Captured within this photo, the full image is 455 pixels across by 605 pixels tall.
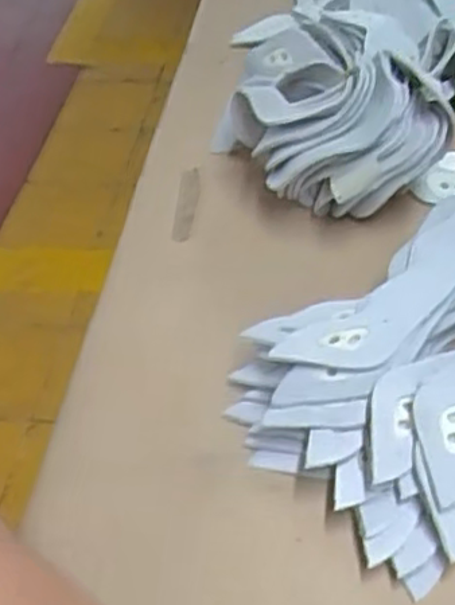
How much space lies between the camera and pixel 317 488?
294 millimetres

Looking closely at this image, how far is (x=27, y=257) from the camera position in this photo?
1545 mm

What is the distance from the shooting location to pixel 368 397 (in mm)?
293

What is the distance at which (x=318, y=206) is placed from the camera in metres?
0.405

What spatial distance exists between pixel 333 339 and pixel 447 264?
61 millimetres

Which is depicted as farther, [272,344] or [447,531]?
[272,344]

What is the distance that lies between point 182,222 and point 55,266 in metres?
1.166

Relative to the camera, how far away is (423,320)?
307mm

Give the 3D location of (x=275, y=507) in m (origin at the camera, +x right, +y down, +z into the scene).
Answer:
(0.016, 0.071, 0.291)

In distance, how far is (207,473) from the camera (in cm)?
30.3

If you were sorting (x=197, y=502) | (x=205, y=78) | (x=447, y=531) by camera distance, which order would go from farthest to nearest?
(x=205, y=78)
(x=197, y=502)
(x=447, y=531)

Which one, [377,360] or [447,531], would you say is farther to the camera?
[377,360]

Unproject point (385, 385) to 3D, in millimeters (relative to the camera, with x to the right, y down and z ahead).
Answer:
(55, 29, 292)

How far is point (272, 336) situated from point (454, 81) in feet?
0.695

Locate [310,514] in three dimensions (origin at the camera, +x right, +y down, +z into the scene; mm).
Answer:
(28, 73, 287)

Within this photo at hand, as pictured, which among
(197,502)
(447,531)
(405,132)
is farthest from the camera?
(405,132)

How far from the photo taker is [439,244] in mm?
335

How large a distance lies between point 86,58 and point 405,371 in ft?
5.872

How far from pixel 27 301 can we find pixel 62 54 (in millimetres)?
714

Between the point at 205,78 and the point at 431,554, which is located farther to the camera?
the point at 205,78

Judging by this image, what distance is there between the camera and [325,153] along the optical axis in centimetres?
37.1

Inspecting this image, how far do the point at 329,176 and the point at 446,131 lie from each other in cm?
5.6

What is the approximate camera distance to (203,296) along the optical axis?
0.388 meters
